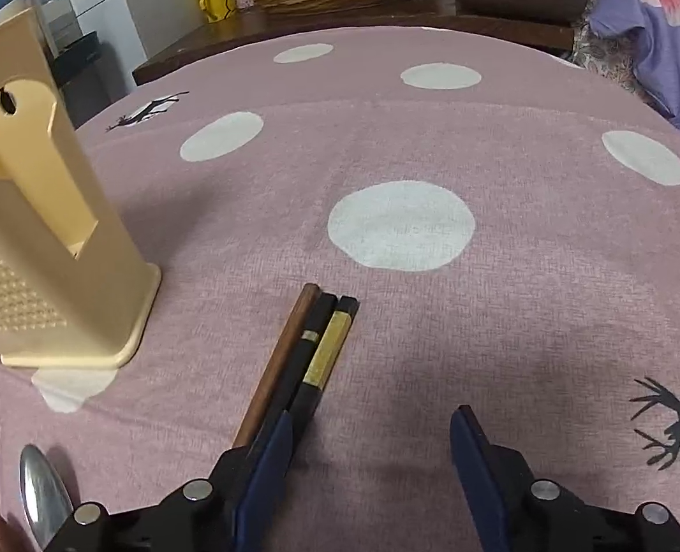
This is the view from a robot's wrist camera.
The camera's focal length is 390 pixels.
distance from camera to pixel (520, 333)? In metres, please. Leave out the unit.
0.139
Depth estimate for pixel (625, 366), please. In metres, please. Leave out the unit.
0.120
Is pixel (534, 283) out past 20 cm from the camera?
no
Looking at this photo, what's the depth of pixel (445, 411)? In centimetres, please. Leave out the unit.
12.6
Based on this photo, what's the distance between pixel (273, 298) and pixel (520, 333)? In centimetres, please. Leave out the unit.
10.5
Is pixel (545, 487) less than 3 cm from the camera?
no
